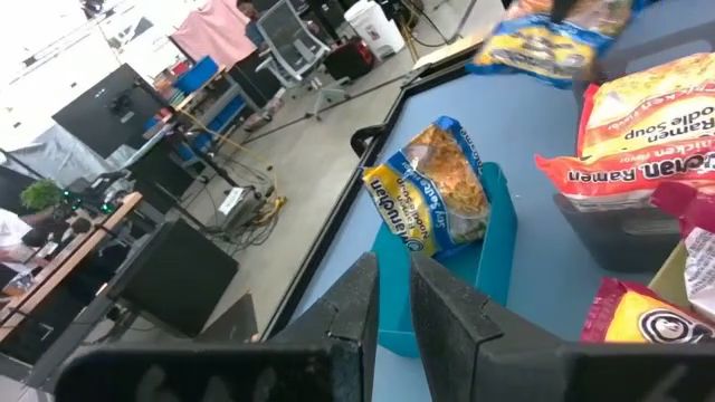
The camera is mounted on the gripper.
How far into the scene is the spot at pixel (x=154, y=132), counting from the camera? In m, please. Round it. Format: JSON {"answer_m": 2.9}
How far away does the spot at pixel (x=351, y=166) sit from the point where this was shot? In m, please. Round it. Format: JSON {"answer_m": 2.7}
how far between the spot at pixel (x=154, y=132) and the spot at pixel (x=546, y=292)
In m, please. Round it. Format: JSON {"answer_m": 3.3}
depth of the spot at pixel (x=237, y=59)
In m, please. Round it. Format: JSON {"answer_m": 5.2}
